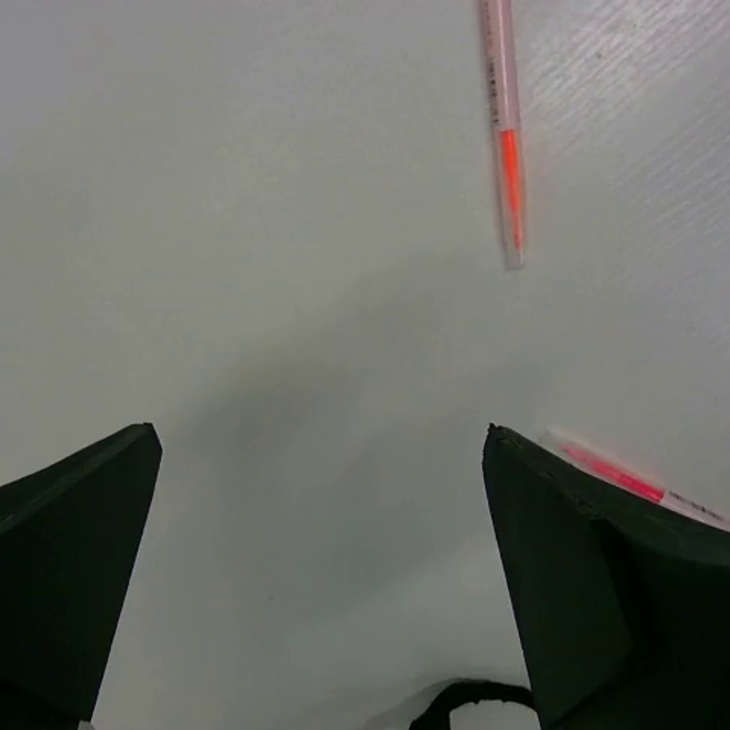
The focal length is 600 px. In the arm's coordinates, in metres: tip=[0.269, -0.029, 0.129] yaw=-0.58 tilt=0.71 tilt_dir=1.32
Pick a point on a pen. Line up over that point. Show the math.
Pen: pixel (499, 46)
Spot straight below the gripper: (399, 351)
Error right in the image ≈ 0.039 m
Error up in the image ≈ 0.120 m
Image right, in the arm's axes = (cos(yaw), sin(yaw)) = (cos(-0.58), sin(-0.58)) = (0.836, -0.548)
Image up, in the arm's axes = (-sin(yaw), cos(yaw)) = (0.548, 0.836)
Move = error right × image right + error up × image up = 0.039 × (0.836, -0.548) + 0.120 × (0.548, 0.836) = (0.098, 0.079) m
New position = tip + move = (0.269, -0.029) + (0.098, 0.079) = (0.367, 0.050) m
Distance to move = √(0.098² + 0.079²) = 0.126 m
Lined up to begin with (within 0.02 m)? 0.126 ≥ 0.02, so no
